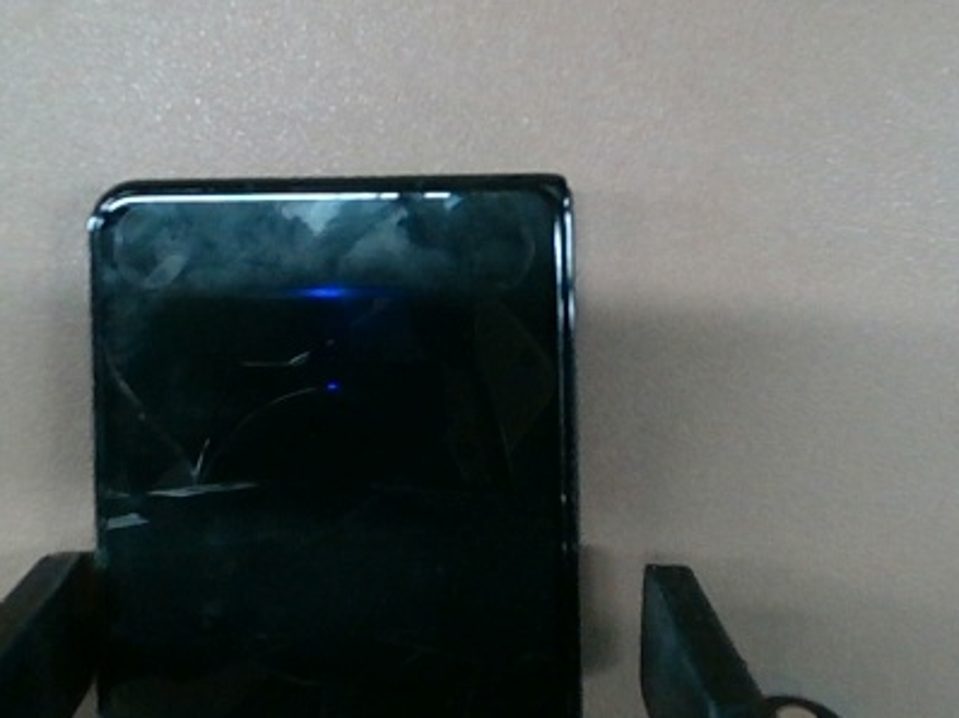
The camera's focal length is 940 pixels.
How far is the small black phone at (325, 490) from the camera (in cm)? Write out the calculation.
Actual size: about 7.0 cm
Edges: (97, 495), (574, 486)
Size in pixels = sqrt((574 - 97)^2 + (495 - 486)^2) = 477 px
Distance = focal length * actual size / size in pixels = 940 * 7.0 / 477 = 13.8 cm
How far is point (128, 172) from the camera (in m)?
0.147
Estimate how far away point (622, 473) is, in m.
0.152
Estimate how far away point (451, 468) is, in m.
0.136
